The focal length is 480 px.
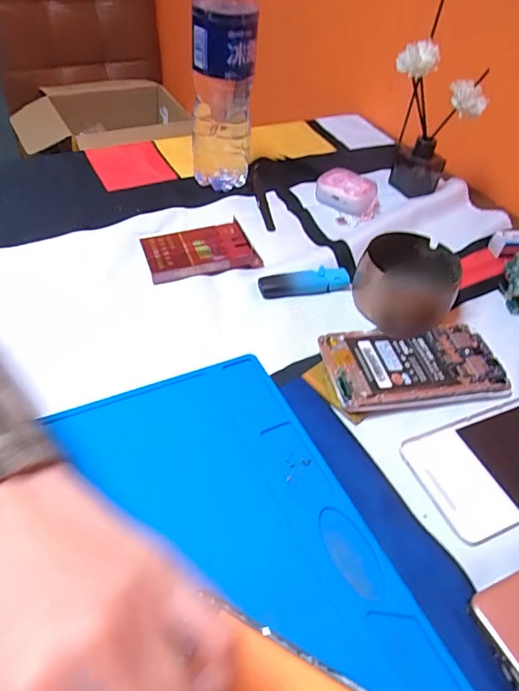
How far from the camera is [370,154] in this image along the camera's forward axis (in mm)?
670

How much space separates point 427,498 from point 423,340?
13.4 cm

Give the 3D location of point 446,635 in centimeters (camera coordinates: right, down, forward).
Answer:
(10.0, 15.5, 25.4)

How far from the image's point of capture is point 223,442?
32.5 centimetres

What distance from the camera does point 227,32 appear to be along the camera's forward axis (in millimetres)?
433

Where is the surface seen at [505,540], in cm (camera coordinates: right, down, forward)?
(15.0, 11.9, 29.0)

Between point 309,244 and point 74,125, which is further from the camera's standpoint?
point 74,125

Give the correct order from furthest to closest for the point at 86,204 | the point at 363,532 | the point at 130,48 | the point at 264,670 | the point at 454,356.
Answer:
the point at 130,48, the point at 86,204, the point at 454,356, the point at 363,532, the point at 264,670

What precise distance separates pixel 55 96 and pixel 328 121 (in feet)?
2.707

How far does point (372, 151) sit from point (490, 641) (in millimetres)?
601

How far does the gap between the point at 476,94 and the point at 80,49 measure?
1090 millimetres

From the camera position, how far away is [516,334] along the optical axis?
0.426 metres

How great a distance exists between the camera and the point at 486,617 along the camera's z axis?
0.843 feet

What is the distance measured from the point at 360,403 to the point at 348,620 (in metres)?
0.137

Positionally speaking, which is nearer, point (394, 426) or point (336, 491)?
point (336, 491)

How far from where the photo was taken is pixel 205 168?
0.556m

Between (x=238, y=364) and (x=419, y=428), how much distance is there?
0.141m

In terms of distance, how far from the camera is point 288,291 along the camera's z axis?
0.432 m

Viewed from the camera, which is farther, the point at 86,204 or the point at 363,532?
the point at 86,204

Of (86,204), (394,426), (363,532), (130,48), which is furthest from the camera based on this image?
(130,48)

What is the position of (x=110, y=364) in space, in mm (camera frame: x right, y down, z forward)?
(-154, 20, 492)

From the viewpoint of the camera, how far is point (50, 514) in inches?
6.56

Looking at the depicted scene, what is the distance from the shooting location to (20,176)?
1.781 feet
